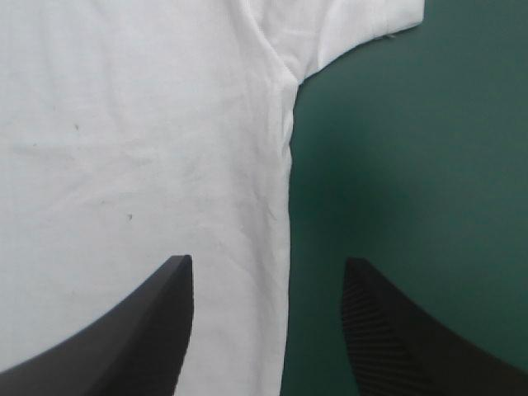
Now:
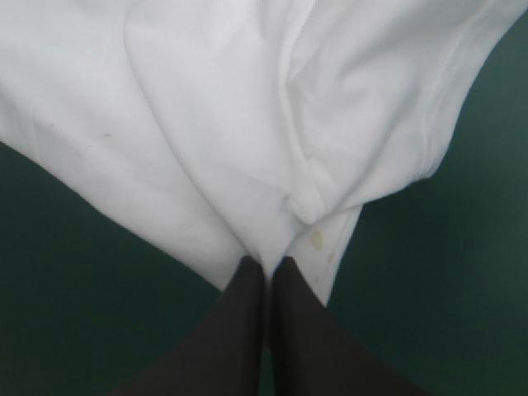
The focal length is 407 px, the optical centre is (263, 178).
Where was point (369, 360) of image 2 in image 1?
on the gripper
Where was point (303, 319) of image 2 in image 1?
on the gripper
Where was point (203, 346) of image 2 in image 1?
on the gripper
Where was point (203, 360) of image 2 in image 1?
on the gripper
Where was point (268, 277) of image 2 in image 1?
on the gripper
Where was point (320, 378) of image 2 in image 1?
on the gripper
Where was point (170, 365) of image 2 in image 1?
on the gripper
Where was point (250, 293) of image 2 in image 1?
on the gripper
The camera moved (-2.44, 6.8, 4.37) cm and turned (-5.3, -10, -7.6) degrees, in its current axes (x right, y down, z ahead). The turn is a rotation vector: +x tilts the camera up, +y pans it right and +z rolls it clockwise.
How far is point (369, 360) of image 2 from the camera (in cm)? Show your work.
In image 1: it moves with the camera, so can't triangulate
Depth by eye ≈ 7.0 cm
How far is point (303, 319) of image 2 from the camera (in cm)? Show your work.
In image 1: it moves with the camera, so can't triangulate
Depth by eye ≈ 8.4 cm
